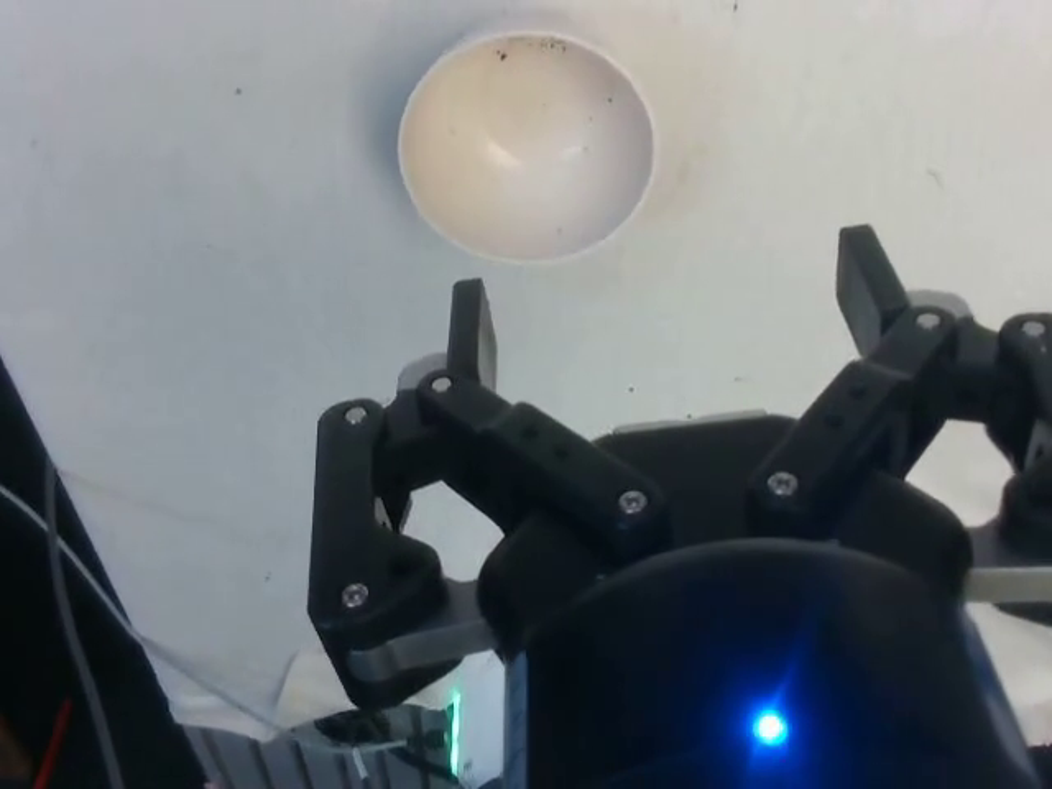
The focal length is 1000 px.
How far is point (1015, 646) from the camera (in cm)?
81.6
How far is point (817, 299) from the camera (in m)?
0.580
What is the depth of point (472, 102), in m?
0.488
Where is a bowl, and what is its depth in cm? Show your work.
Position in the image: (526, 143)
Endpoints: (398, 147), (653, 147)
Size in the image = 653 - 398 = 255 px
True size ≈ 11.6 cm
Distance from the camera = focal length · true size / size in the image = 1000 · 11.6 / 255 = 45.5 cm
